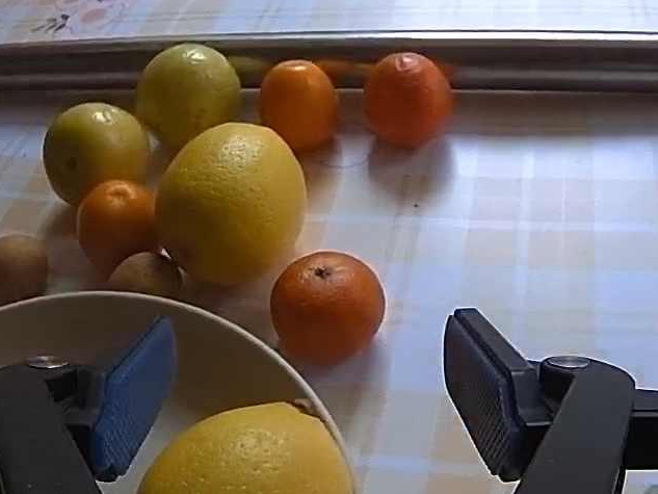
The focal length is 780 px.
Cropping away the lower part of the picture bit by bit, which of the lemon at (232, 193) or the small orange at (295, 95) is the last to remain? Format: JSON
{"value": "the small orange"}
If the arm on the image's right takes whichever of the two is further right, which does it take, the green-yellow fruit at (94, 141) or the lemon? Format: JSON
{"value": "the lemon"}
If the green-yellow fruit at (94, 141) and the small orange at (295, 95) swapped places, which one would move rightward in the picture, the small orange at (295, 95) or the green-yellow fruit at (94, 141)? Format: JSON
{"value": "the green-yellow fruit"}
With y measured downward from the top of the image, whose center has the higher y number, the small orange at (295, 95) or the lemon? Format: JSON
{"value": "the lemon"}
